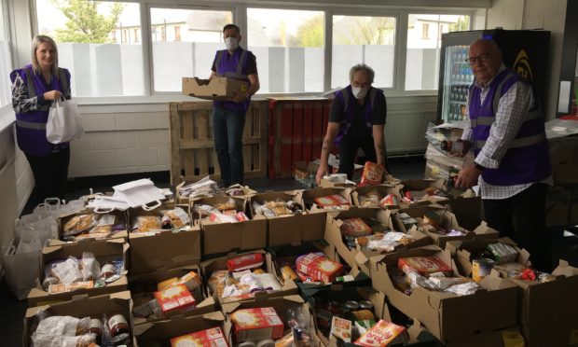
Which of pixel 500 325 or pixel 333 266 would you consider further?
pixel 333 266

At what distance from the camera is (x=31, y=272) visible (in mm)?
3061

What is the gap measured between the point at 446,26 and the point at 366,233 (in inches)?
223

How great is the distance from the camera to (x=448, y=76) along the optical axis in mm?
6438

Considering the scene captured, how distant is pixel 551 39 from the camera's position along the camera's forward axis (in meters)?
5.81

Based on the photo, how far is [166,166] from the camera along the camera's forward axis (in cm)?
596

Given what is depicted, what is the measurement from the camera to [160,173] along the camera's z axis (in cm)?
598

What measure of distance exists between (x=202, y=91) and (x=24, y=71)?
1.46 m

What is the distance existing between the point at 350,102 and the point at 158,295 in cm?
219

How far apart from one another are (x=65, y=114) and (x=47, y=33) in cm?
218

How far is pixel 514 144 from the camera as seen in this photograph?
8.34 ft

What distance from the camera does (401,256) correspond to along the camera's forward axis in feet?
6.93

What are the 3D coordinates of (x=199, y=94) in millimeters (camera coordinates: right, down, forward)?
(-826, -731, 4512)

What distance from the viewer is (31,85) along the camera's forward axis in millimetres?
3602

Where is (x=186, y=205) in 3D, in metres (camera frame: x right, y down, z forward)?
(-0.56, 0.18, 2.66)

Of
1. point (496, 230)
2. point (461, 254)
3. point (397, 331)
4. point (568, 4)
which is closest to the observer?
point (397, 331)

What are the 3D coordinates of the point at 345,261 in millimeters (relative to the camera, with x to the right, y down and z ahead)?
(269, 421, 2320)

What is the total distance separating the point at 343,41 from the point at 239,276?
5.15 meters

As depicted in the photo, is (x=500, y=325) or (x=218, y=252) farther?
(x=218, y=252)

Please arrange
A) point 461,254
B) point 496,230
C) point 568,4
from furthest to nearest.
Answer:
1. point 568,4
2. point 496,230
3. point 461,254

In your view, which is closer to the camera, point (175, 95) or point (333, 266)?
point (333, 266)

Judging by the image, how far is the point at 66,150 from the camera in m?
3.91

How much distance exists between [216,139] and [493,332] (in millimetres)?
3528
